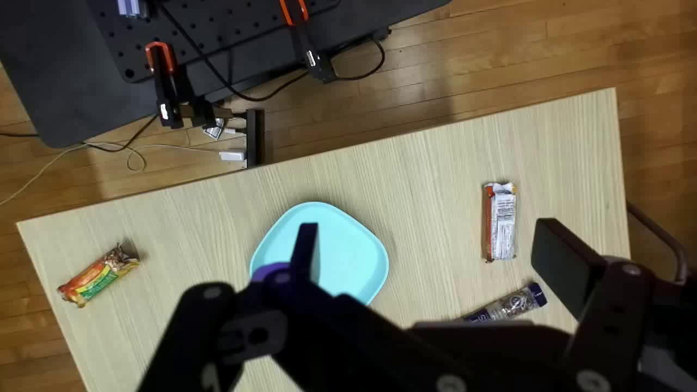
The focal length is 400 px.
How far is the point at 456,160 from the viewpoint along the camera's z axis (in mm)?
591

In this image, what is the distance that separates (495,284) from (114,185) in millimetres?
1249

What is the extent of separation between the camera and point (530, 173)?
0.596m

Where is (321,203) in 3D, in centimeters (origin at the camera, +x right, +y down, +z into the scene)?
(-4.5, 1.7, 57.0)

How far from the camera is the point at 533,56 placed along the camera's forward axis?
1255 millimetres

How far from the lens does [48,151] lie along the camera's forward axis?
4.291 feet

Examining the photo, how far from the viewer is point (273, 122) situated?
4.253ft

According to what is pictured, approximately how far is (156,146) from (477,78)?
3.501 feet

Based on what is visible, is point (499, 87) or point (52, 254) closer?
point (52, 254)

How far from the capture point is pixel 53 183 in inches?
52.10

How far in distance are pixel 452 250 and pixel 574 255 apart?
0.505m

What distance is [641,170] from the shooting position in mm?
1334

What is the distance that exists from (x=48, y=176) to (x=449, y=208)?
1.359 m

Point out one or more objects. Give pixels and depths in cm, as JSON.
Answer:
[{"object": "orange-and-white wrapped bar", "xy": [500, 223], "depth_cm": 58.6}, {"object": "dark blue bar", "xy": [512, 305], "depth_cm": 62.1}, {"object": "turquoise dish", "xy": [353, 245], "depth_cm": 61.4}, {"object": "black bench", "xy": [228, 33], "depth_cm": 52.3}]

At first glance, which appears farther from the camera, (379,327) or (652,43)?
(652,43)

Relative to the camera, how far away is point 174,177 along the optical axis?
1326 mm

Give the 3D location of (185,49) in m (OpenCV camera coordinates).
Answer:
(-0.220, -0.188, 0.526)
